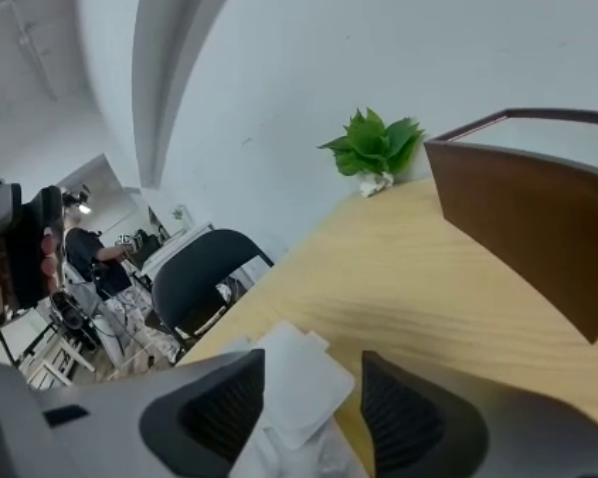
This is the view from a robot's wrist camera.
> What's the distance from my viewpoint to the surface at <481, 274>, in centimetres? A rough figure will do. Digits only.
15
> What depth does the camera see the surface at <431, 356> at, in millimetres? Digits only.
119
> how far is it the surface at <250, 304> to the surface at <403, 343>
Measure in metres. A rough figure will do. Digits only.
0.23
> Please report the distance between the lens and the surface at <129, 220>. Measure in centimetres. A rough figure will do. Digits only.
356
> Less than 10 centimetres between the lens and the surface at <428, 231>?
nope
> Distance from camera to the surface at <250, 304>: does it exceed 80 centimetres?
nope
